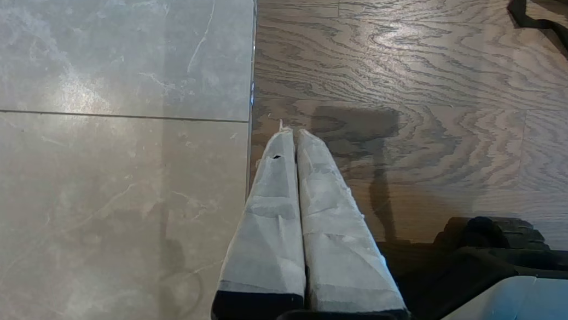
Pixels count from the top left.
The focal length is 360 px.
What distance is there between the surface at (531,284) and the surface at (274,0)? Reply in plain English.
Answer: 47.4 cm or so.
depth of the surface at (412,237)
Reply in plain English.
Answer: Maybe 56.9 cm.
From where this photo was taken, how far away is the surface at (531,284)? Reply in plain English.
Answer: The camera is 32.2 cm from the surface at (531,284).
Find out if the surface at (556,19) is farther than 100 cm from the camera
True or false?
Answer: false
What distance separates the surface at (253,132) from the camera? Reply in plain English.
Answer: The surface at (253,132) sits about 54.7 cm away.
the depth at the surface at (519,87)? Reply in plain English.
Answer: About 55.1 cm from the camera.
